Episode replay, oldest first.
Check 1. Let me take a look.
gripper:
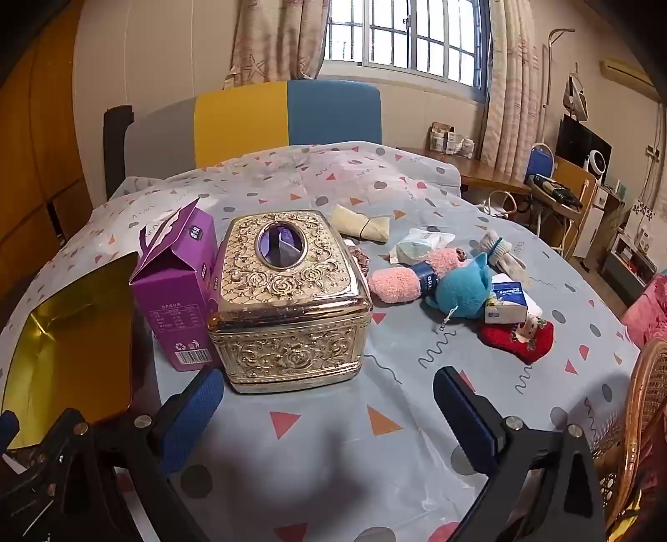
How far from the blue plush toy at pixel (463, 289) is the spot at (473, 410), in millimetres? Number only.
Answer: 222
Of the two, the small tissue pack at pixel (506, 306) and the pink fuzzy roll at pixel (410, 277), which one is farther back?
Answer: pink fuzzy roll
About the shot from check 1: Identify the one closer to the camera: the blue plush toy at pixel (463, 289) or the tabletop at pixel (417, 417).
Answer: tabletop
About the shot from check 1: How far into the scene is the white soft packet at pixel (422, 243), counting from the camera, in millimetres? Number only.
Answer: 359
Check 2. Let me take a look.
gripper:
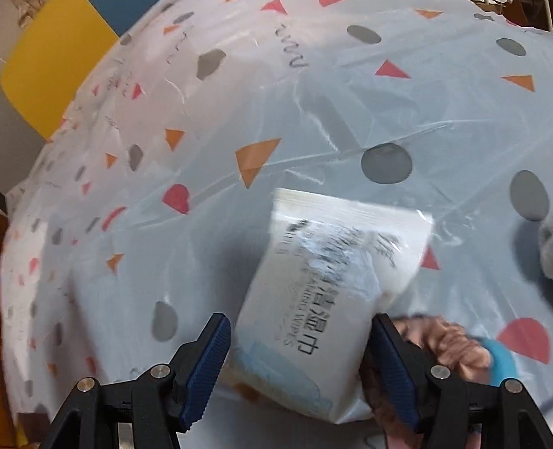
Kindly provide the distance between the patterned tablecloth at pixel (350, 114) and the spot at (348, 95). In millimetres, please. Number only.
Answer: 17
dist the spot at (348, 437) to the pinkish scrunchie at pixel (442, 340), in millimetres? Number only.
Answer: 72
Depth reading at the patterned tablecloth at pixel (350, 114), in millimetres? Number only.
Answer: 160
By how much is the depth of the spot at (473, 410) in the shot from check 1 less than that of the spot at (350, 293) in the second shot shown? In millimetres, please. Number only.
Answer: 31
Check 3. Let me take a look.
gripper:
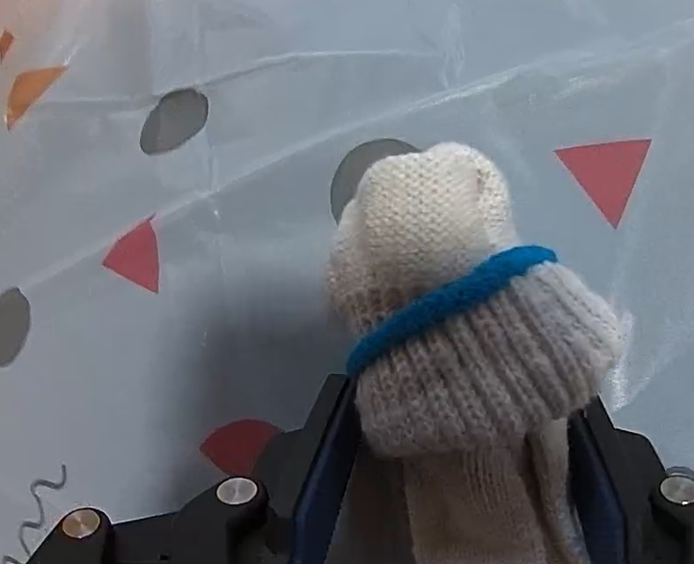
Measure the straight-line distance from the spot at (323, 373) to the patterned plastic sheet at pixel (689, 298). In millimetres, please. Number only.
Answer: 94
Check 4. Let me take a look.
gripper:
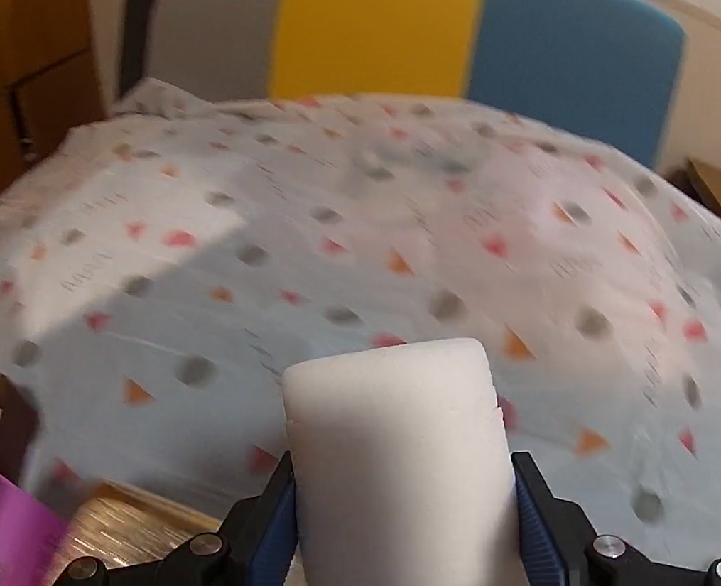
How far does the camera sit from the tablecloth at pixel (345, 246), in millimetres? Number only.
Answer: 505
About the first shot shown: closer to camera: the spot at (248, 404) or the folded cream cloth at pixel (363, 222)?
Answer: spot at (248, 404)
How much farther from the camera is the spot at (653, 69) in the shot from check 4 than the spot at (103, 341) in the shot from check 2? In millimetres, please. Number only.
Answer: 386
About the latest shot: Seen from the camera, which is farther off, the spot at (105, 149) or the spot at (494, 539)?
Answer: spot at (105, 149)
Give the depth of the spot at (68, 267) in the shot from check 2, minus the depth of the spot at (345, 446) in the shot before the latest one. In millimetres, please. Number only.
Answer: 172
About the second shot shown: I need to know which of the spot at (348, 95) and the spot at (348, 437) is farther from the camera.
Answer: spot at (348, 95)
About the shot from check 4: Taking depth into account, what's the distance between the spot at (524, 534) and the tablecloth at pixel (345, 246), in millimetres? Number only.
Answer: 437
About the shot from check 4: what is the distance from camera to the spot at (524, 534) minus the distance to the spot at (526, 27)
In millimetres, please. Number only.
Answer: -533
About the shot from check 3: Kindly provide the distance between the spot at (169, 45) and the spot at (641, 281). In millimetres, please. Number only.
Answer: 195
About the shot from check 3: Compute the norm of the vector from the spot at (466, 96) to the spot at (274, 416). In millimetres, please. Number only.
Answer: 108
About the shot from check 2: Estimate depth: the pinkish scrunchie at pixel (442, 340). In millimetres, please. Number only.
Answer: 86
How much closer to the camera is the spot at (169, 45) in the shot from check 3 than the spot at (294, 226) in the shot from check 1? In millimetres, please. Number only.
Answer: 49
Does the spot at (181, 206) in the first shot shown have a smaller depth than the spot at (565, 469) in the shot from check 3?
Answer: no
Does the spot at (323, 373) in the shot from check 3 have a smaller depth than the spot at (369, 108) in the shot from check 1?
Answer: yes
